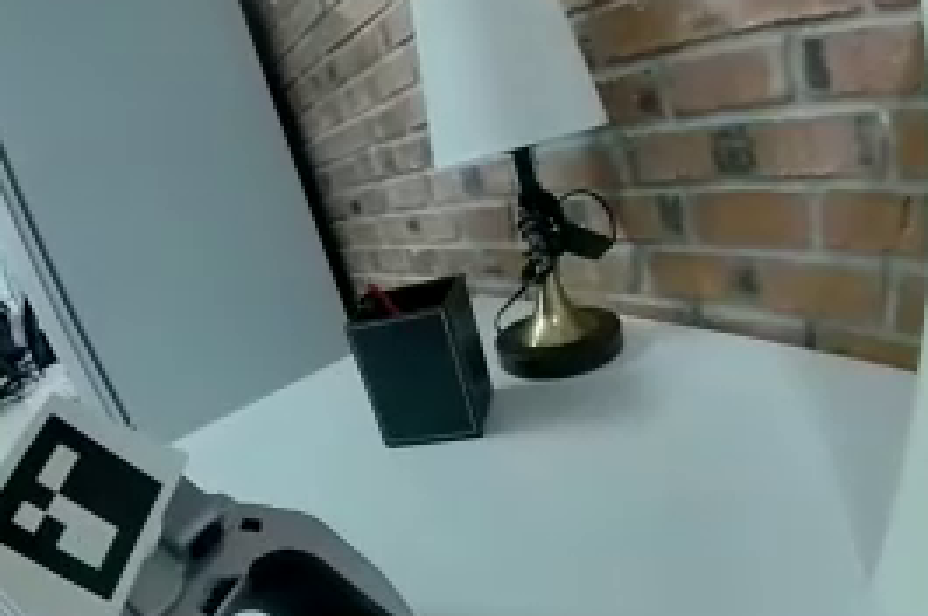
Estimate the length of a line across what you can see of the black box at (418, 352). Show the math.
Physical size ~ 14.0 cm
Edges: (405, 289), (436, 440)
Size in the image = sqrt((436 - 405)**2 + (440 - 289)**2) = 154 px
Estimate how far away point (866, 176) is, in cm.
29.7
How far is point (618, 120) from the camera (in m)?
0.46
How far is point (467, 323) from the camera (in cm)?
43.9
